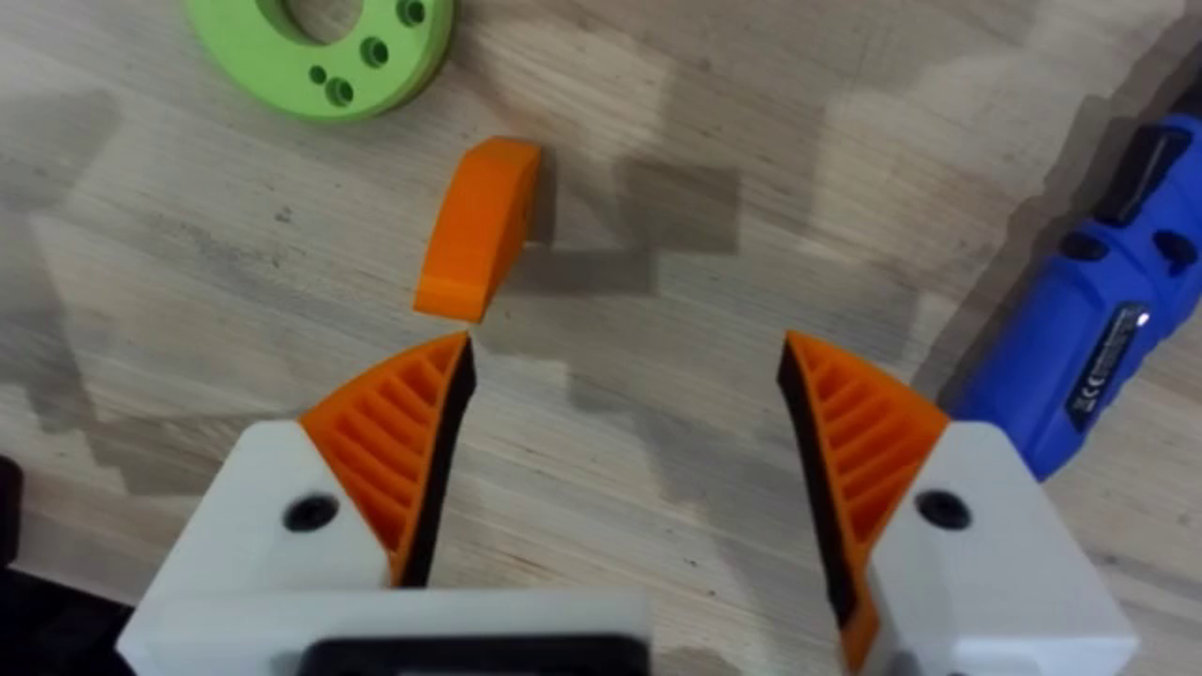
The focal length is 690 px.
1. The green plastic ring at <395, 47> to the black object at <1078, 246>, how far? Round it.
25 centimeters
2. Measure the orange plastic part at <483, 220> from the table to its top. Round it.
9 centimeters
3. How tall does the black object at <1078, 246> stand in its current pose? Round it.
3 centimeters
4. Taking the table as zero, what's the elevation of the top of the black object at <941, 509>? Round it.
19 centimeters
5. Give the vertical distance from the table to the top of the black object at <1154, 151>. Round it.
3 centimeters
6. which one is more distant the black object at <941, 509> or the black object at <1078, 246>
The black object at <1078, 246>
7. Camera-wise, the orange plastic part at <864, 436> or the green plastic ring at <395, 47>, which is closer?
The orange plastic part
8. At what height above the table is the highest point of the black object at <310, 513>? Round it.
20 centimeters
